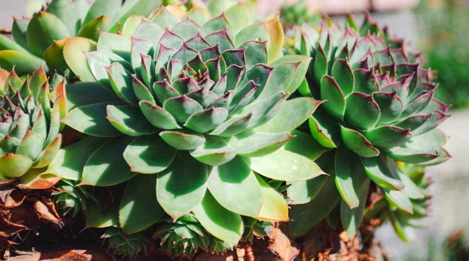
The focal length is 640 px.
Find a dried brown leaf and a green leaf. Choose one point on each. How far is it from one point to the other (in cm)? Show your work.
Dried brown leaf: pixel (46, 209), depth ≈ 29.1 cm
Green leaf: pixel (285, 166), depth ≈ 30.2 cm
Gap across the image ≈ 11.1 cm
Depth gap = 30.2 - 29.1 = 1.1 cm
Distance = √(gap across the image² + depth gap²) = √(11.1² + 1.1²) = 11.2 cm
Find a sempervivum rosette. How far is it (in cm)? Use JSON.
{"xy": [367, 115], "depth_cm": 31.7}
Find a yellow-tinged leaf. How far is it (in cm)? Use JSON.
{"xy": [272, 204], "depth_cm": 29.4}
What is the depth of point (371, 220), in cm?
38.9
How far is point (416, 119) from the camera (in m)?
0.320
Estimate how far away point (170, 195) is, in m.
0.282
